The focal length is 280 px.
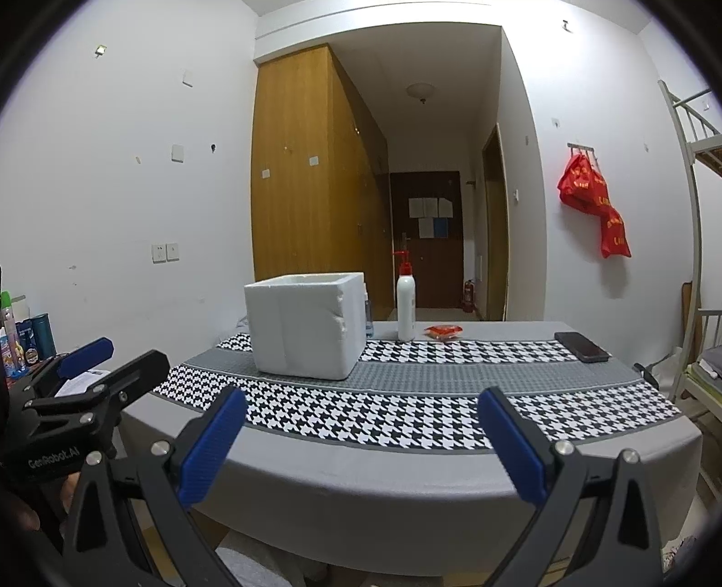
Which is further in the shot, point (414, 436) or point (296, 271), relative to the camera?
point (296, 271)

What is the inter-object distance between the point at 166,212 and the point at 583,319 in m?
2.346

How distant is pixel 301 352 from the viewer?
1.478ft

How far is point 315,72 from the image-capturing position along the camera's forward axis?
1508 millimetres

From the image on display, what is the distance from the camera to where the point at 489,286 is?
2.843 meters

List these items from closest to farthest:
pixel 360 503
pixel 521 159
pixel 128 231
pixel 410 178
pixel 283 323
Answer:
pixel 360 503 < pixel 283 323 < pixel 128 231 < pixel 521 159 < pixel 410 178

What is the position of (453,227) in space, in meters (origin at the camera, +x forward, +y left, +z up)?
(3.856, -1.351, 0.975)

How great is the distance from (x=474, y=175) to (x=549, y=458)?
396.9cm

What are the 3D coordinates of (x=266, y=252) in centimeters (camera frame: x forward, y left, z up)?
(182.4, 64.5, 28.8)

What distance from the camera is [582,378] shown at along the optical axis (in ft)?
1.158

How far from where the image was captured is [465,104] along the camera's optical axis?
8.055ft

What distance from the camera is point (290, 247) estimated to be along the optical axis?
177.1 cm

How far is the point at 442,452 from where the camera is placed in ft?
0.842

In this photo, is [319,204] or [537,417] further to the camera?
[319,204]

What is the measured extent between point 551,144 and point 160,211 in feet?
6.924

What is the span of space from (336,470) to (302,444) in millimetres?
61

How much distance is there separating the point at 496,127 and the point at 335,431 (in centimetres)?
257.3

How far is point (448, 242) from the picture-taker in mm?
3916

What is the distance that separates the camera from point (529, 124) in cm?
123.7

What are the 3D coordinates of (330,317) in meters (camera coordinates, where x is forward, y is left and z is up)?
(0.429, 0.047, -0.037)

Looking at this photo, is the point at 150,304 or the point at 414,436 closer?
the point at 414,436

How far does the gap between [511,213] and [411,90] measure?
1598 mm

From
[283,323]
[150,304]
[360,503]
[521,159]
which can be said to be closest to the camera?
[360,503]
